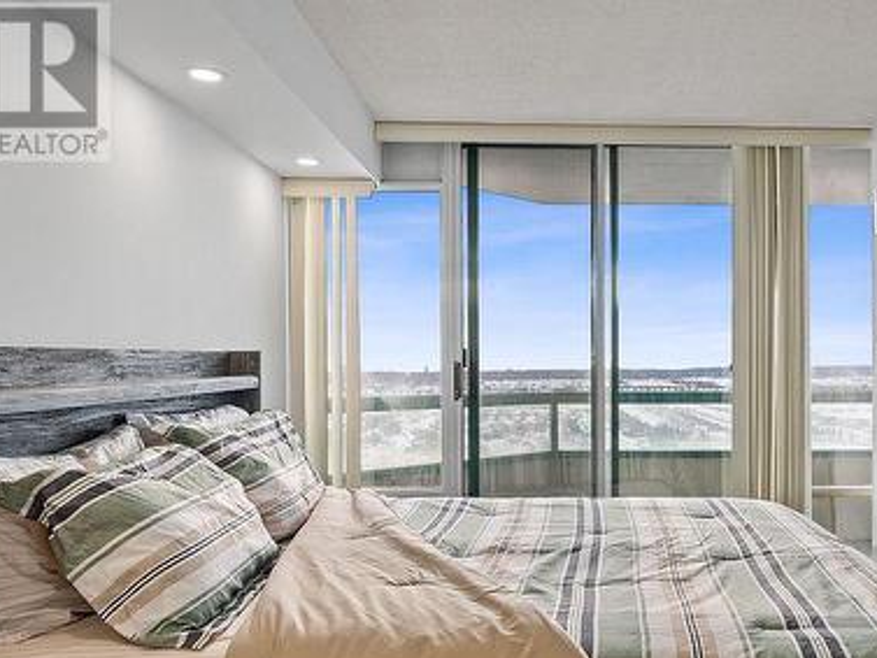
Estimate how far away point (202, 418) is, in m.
2.54
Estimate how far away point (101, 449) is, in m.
2.06
